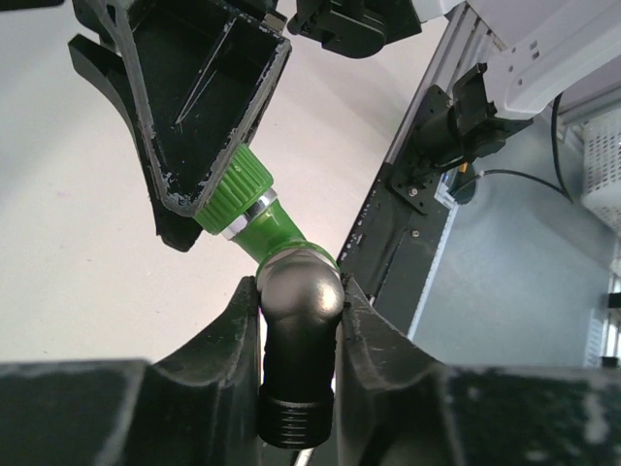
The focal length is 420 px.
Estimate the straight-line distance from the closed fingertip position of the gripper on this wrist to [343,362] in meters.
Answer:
0.052

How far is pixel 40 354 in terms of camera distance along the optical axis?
0.318 metres

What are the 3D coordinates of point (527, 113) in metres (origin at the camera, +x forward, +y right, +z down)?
(0.423, 0.220, -0.122)

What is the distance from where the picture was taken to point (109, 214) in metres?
0.364

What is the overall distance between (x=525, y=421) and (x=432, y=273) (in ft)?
1.717

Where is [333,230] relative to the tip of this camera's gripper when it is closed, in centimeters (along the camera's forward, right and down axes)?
(32.8, 2.9, -2.1)

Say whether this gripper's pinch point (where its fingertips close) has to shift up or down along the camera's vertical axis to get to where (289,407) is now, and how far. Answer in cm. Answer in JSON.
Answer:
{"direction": "down", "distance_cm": 2.8}

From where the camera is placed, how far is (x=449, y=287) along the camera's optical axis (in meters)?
0.546

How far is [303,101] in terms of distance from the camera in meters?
0.495

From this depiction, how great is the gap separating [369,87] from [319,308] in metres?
0.495

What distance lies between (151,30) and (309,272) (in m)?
0.118

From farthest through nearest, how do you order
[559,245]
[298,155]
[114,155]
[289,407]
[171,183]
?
[559,245]
[298,155]
[114,155]
[171,183]
[289,407]

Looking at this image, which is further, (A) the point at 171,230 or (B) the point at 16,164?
(B) the point at 16,164

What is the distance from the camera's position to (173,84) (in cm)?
15.8

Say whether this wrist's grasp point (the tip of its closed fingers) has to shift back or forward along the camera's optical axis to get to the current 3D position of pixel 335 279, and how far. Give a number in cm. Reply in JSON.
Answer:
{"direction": "back", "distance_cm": 3.1}

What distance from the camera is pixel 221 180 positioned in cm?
16.1

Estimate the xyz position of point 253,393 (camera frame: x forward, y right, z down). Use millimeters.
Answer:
(98, -13, 38)

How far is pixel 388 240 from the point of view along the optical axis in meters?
0.511

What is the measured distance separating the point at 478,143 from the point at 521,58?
0.097 metres

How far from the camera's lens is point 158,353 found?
0.360 m

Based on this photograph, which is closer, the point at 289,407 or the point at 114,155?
the point at 289,407

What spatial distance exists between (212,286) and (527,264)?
1.603ft

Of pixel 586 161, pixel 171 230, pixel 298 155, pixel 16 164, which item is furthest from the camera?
pixel 586 161

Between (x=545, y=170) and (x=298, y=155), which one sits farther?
(x=545, y=170)

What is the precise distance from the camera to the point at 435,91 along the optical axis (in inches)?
23.78

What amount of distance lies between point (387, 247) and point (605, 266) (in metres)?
0.504

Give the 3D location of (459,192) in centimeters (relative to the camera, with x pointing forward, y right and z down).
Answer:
(59.1, 21.0, -5.7)
